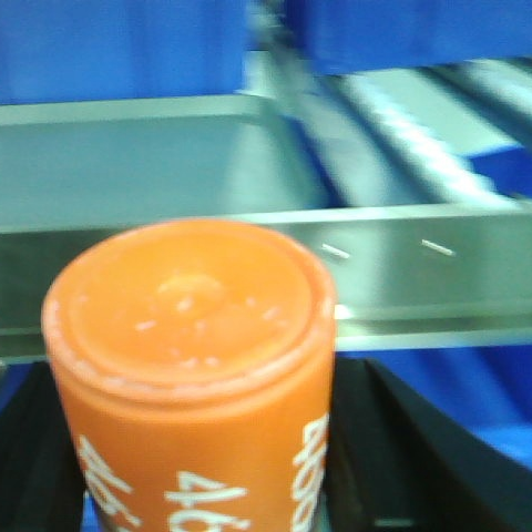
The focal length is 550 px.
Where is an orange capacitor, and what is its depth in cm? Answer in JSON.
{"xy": [188, 367], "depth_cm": 7.3}
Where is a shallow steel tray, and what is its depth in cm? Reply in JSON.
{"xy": [88, 166], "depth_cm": 43.6}
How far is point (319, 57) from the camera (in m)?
0.518
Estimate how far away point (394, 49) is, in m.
0.650
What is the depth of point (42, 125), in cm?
50.6
